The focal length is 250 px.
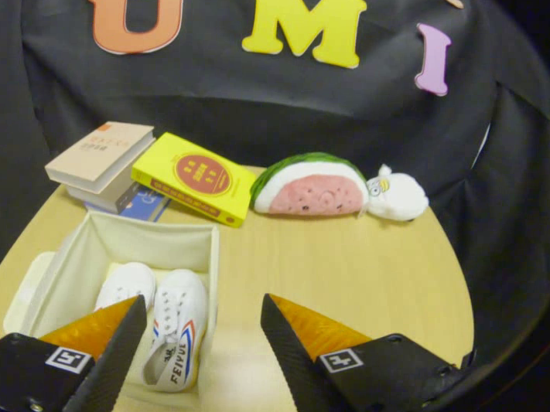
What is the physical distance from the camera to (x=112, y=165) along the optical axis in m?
0.452

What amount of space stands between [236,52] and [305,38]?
8.20 inches

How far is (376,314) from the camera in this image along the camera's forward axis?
417 millimetres

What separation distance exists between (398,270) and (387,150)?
0.490 meters

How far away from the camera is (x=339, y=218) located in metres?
0.642

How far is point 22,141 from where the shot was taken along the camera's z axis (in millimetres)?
494

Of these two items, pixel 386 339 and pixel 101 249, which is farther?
pixel 101 249

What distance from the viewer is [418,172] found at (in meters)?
0.881

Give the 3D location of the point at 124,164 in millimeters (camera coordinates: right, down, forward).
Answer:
(-337, -109, 487)

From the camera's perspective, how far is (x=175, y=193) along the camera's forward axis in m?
0.491

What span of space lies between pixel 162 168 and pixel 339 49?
0.625m

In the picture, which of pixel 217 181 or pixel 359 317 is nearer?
pixel 359 317

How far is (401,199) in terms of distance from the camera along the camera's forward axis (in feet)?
1.973

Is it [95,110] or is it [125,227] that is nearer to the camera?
[125,227]

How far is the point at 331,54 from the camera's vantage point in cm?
58.0

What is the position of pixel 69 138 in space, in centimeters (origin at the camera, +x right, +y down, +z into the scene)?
(-71.6, -27.7, 63.2)

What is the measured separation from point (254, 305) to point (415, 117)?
2.728ft

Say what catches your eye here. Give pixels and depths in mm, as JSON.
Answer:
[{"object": "table", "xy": [343, 273], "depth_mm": 497}, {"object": "open storage box", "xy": [73, 257], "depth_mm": 246}]
